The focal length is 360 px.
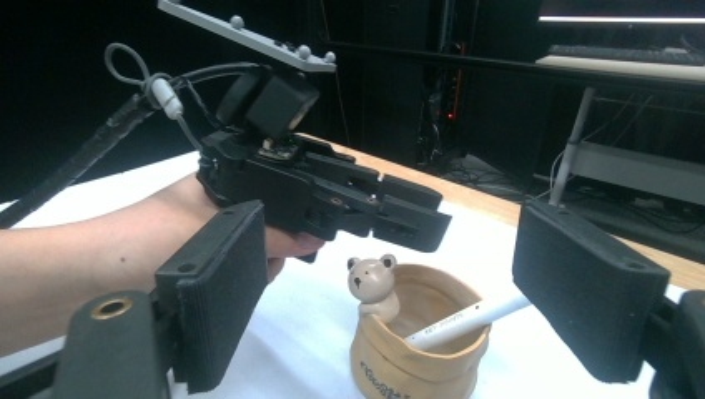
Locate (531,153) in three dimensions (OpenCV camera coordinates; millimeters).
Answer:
(865, -228, 1745)

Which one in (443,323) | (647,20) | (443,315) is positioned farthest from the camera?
(647,20)

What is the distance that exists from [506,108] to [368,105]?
76.3 cm

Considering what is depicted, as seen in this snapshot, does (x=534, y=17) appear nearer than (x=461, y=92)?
Yes

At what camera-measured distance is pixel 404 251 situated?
15.24 inches

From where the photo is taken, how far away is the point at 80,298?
0.179 meters

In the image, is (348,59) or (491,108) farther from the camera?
(491,108)

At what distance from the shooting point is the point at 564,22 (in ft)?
4.503

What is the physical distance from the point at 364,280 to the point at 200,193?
0.100 m

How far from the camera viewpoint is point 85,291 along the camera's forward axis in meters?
0.179

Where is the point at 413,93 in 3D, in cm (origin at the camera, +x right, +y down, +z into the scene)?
(26.4, -47.0, 158.4)

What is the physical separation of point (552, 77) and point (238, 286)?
115.7 centimetres

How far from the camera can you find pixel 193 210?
18.7 centimetres

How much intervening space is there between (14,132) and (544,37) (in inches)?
78.19

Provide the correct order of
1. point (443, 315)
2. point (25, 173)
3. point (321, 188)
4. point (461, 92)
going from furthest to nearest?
point (461, 92) → point (25, 173) → point (443, 315) → point (321, 188)

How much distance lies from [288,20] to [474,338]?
4.691 feet

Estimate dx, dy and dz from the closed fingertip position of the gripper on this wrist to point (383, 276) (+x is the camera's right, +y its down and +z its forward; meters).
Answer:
(0.008, 0.034, 0.090)

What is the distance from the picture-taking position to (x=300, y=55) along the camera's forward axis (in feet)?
0.595

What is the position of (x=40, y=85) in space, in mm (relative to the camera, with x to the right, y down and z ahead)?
(-783, -289, 896)

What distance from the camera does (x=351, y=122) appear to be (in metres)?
1.584

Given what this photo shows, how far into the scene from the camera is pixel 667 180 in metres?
1.406

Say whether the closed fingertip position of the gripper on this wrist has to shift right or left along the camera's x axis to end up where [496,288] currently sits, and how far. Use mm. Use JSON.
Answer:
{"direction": "right", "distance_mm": 126}

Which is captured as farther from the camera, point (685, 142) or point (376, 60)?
point (685, 142)

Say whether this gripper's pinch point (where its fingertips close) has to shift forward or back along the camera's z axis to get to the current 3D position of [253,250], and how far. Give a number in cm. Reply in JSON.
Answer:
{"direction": "back", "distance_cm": 2.5}

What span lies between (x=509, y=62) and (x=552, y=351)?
98.2 centimetres

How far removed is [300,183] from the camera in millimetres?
174

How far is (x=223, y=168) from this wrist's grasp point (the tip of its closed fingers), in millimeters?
101
